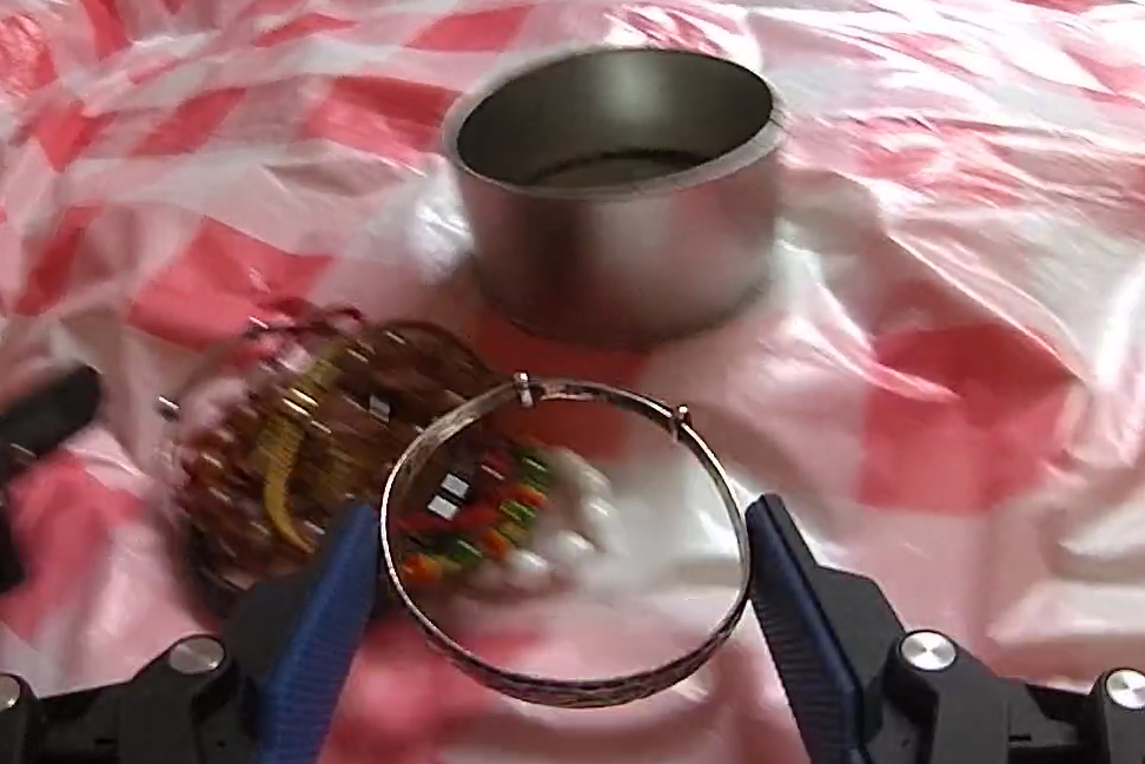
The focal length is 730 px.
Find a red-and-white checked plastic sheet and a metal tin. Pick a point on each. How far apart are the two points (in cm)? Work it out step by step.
Red-and-white checked plastic sheet: pixel (1117, 349), depth ≈ 15.6 cm
Metal tin: pixel (652, 211), depth ≈ 17.1 cm
Difference in the image plane ≈ 13.4 cm
Depth difference = 17.1 − 15.6 = 1.5 cm
Straight-line distance = √(difference in the image plane² + depth difference²) = √(13.4² + 1.5²) = 13.5 cm
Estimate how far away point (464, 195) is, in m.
0.196
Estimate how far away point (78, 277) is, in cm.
23.2
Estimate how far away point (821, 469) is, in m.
0.161
